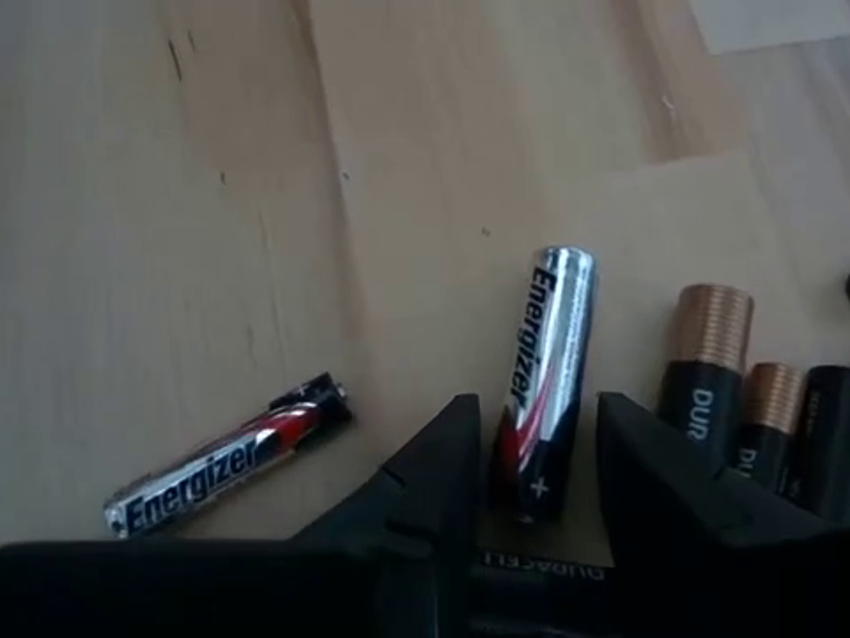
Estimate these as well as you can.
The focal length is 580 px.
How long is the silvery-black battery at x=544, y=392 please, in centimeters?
That's around 4.9 centimeters.
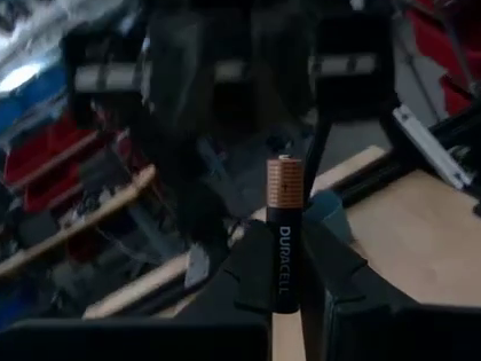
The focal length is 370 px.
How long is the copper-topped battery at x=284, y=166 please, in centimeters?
That's around 1.4 centimeters.
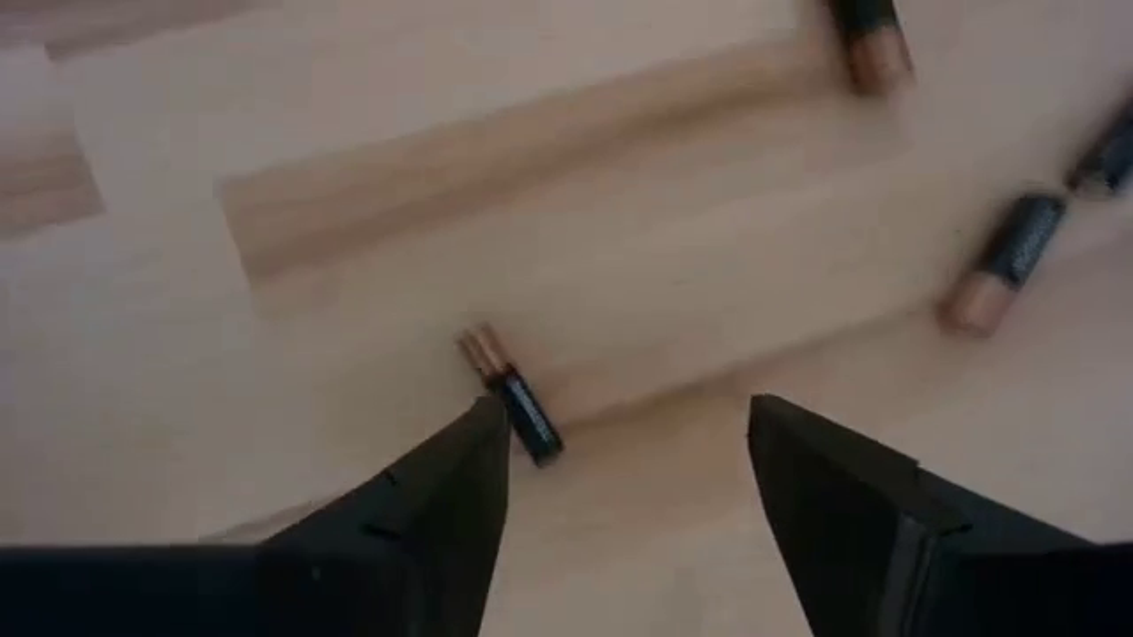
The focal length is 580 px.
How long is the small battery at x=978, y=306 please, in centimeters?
That's around 5.0 centimeters.
